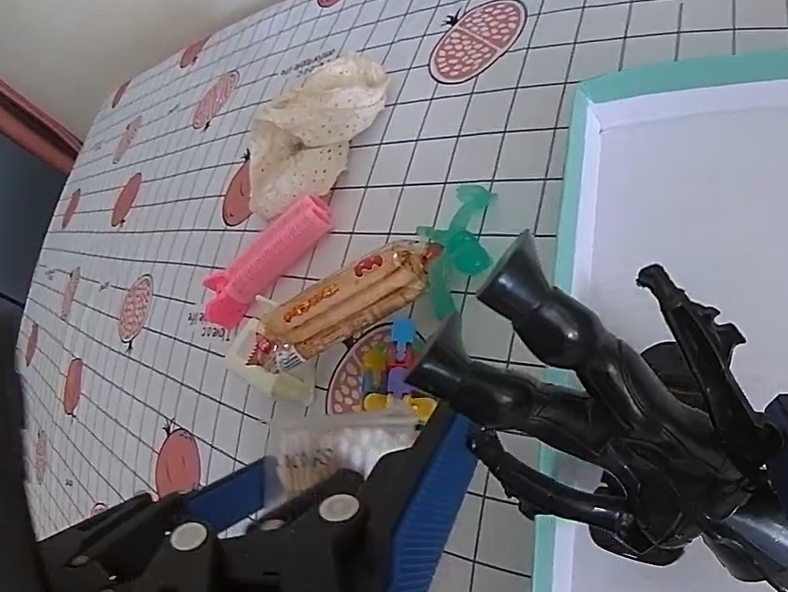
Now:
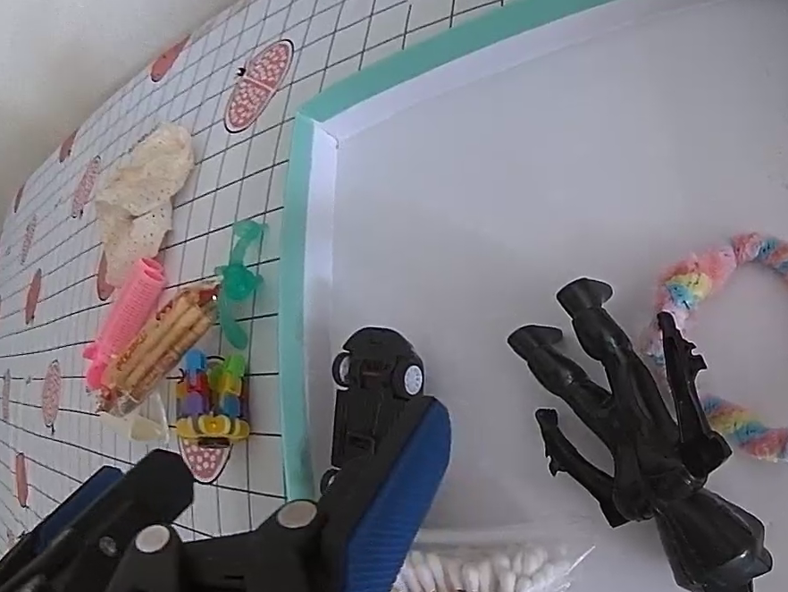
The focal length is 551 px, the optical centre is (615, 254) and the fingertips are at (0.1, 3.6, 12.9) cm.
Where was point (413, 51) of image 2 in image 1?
[702, 59]
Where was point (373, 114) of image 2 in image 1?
[647, 111]
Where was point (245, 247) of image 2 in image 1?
[469, 214]
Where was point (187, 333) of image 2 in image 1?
[392, 295]
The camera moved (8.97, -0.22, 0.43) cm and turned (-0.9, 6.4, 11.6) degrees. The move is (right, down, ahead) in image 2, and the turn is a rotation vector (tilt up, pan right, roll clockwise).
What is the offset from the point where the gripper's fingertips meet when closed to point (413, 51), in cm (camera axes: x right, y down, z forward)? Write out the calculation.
Same point in image 1: (702, 59)
Lens distortion: too large to triangulate
Estimated depth ~ 20.9 cm
Right of the camera ~ -8.5 cm
Down from the camera ~ -8.5 cm
From the fingertips = (right, down, depth) - fingertips = (-8.5, -8.5, 20.9) - (0.1, 3.6, 12.9) = (-8.6, -12.1, 8.0) cm
Between the fingers? no
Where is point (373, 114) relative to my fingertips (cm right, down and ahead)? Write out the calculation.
Same point in image 1: (647, 111)
Lens distortion: too large to triangulate
Estimated depth ~ 23.0 cm
Right of the camera ~ -11.2 cm
Down from the camera ~ -6.4 cm
From the fingertips = (right, down, depth) - fingertips = (-11.2, -6.4, 23.0) - (0.1, 3.6, 12.9) = (-11.3, -10.0, 10.1) cm
Between the fingers? no
